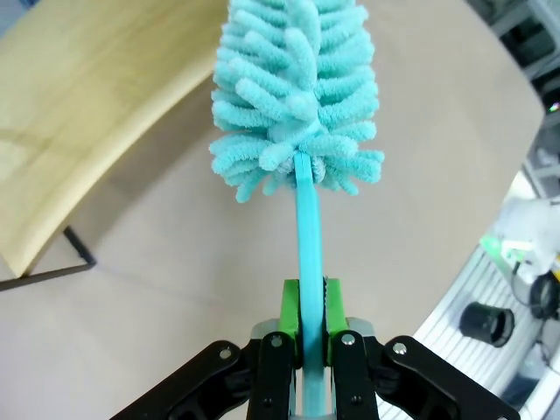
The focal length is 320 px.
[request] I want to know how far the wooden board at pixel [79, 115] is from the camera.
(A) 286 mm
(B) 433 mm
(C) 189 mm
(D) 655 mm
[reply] (C) 189 mm
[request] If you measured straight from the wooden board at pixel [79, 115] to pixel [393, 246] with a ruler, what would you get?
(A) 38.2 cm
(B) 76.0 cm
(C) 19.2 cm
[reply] (A) 38.2 cm
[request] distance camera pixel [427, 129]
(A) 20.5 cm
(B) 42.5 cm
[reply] (B) 42.5 cm
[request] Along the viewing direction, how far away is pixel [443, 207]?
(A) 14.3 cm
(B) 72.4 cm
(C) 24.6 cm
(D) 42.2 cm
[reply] (D) 42.2 cm
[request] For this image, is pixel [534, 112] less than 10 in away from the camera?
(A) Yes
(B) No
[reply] (B) No
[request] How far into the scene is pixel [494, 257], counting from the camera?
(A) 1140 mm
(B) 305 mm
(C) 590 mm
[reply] (C) 590 mm
